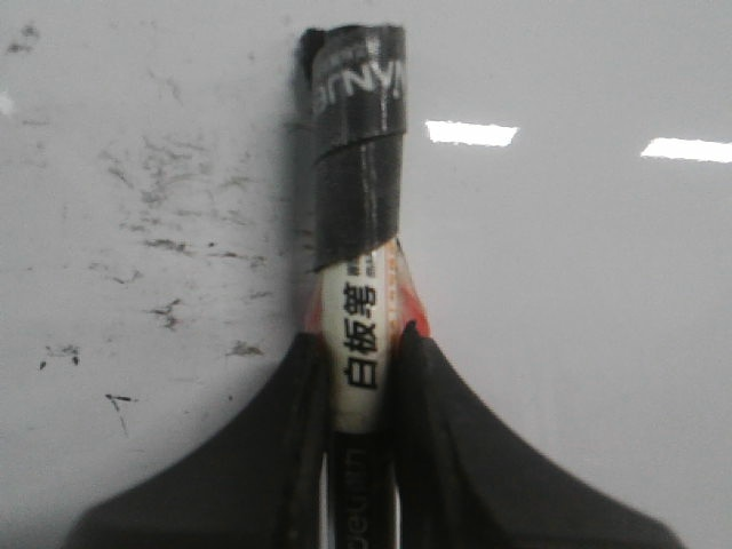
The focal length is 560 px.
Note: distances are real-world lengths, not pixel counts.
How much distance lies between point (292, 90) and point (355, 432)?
75mm

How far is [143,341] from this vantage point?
0.131 metres

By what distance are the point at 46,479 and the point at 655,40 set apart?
0.179m

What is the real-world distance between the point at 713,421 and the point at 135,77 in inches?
6.82

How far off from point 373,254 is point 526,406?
67 millimetres

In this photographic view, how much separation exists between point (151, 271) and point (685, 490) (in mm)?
156

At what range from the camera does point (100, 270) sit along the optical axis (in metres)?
0.127

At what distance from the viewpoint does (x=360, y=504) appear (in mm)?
113

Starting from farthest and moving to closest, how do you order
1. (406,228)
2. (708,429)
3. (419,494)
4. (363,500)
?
(708,429) → (406,228) → (363,500) → (419,494)

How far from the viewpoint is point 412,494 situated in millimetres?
97

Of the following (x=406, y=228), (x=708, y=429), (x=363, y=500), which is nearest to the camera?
(x=363, y=500)

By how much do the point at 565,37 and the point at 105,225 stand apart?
11.5 cm

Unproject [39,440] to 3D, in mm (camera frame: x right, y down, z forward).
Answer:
(-76, 44, 131)

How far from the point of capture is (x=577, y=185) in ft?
0.463

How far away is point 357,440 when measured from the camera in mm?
113

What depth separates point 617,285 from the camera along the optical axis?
0.483ft

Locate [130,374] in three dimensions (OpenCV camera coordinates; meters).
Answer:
(-0.055, 0.029, 0.131)

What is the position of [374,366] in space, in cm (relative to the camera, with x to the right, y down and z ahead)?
(0.2, 2.4, 11.4)

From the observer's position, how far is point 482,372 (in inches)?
5.72

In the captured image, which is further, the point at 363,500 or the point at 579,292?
the point at 579,292

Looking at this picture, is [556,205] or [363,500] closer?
[363,500]

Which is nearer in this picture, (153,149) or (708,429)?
(153,149)

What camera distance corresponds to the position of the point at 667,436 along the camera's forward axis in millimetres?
156
